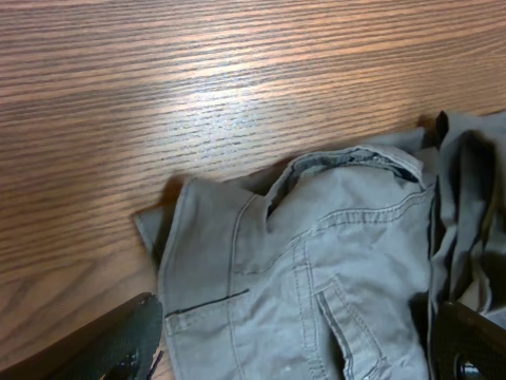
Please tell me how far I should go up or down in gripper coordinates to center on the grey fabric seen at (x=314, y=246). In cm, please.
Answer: down 6 centimetres
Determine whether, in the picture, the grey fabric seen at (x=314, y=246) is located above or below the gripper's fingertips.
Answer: above
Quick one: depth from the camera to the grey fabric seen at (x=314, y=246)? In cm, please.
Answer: approx. 23 centimetres
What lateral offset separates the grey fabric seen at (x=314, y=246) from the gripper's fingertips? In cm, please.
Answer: right 1 centimetre
